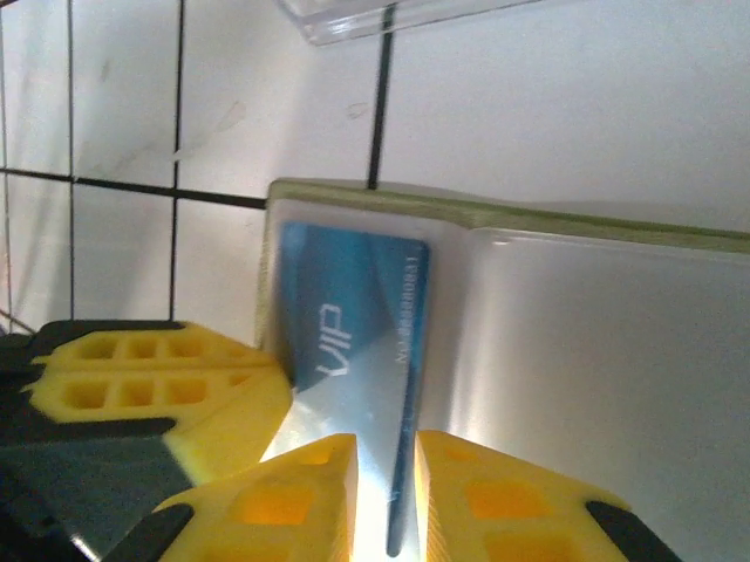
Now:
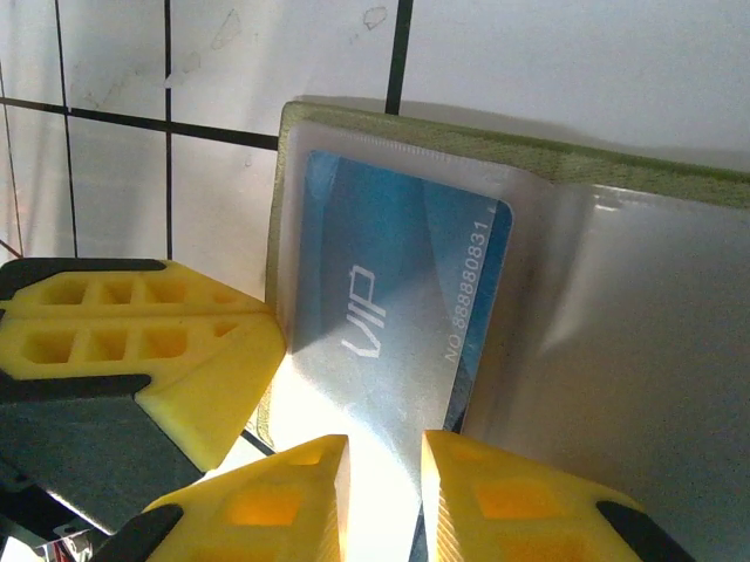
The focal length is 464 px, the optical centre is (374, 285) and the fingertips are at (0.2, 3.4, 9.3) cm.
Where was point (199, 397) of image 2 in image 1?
[217, 436]
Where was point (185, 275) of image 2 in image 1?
[201, 334]
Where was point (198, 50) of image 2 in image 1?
[206, 131]
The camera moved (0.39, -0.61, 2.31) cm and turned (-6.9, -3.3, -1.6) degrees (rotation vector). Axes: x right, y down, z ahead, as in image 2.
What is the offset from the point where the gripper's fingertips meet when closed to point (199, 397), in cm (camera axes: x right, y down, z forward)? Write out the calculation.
Match in image 1: (217, 436)
Lens distortion: small
With the camera's turn undone = (217, 436) rotated by (6.9, 3.3, 1.6) degrees = (247, 370)
Parallax in x = 247 - 199 = 48 px
Pixels from centre = 247 - 374 = -127 px
Depth = (focal length * move right - pixels from centre * move ahead) / parallax = (464 * 0.39 - (-127) * 2.31) / 48 = (180.96 - (-293.37)) / 48 = 474.33 / 48 = 9.9 cm
Right of the camera = (x - centre x) * depth / focal length = (199 - 374) * 9.9 / 464 = -3.7 cm
Down from the camera = (y - centre y) * depth / focal length = (397 - 285) * 9.9 / 464 = 2.4 cm
Offset = (right, down, depth) - fingertips = (-3.7, 2.4, 9.9) - (0.2, 3.4, 9.3) = (-3.9, -1.0, 0.6) cm
Would closing now pinch that exact spot? maybe
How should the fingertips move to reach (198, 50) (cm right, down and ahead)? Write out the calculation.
Match in image 1: (206, 131)
Lens distortion: small
With the camera's turn undone = (206, 131) rotated by (6.9, 3.3, 1.6) degrees = (233, 65)
Parallax in x = 233 - 198 = 35 px
Pixels from centre = 233 - 374 = -141 px
Depth = (focal length * move right - pixels from centre * move ahead) / parallax = (464 * 0.39 - (-141) * 2.31) / 35 = (180.96 - (-325.71)) / 35 = 506.67 / 35 = 14.5 cm
Right of the camera = (x - centre x) * depth / focal length = (198 - 374) * 14.5 / 464 = -5.5 cm
Down from the camera = (y - centre y) * depth / focal length = (50 - 285) * 14.5 / 464 = -7.3 cm
Offset = (right, down, depth) - fingertips = (-5.5, -7.3, 14.5) - (0.2, 3.4, 9.3) = (-5.7, -10.7, 5.2) cm
Would closing now pinch that exact spot? no
